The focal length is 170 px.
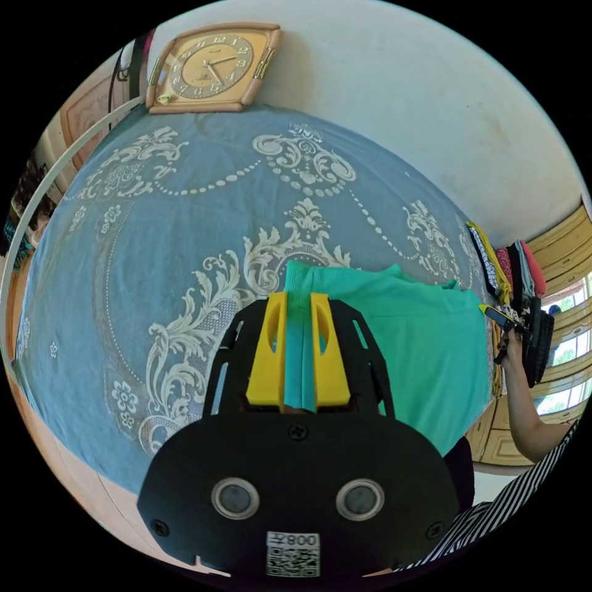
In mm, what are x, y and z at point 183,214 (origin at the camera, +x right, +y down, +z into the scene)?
(-194, -143, 232)

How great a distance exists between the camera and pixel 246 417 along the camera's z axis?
5.1 centimetres

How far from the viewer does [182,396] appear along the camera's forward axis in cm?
17.2

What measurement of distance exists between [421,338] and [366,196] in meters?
0.372

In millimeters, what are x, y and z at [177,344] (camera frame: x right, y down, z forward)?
(-159, 58, 189)

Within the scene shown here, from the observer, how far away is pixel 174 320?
0.639 ft

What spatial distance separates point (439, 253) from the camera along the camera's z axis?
1.489 ft

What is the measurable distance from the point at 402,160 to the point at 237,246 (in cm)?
91.2

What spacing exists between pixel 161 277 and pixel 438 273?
662mm

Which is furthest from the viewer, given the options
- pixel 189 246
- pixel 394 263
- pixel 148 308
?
pixel 394 263

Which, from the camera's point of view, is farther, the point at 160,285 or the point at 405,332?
the point at 405,332

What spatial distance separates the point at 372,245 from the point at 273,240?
0.705 ft

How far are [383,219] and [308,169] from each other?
8.86 inches

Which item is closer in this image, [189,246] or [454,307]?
[189,246]

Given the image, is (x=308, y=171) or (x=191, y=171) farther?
(x=308, y=171)

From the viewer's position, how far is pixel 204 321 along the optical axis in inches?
8.19

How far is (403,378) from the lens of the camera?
273 mm

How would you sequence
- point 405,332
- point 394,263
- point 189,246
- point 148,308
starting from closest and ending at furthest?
point 148,308
point 189,246
point 405,332
point 394,263

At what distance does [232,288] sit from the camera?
230 mm

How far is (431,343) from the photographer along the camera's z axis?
12.28 inches

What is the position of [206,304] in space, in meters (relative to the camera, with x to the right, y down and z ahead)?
(-0.124, 0.006, 0.215)

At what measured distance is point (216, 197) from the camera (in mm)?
259

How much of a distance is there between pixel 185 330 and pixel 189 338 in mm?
12
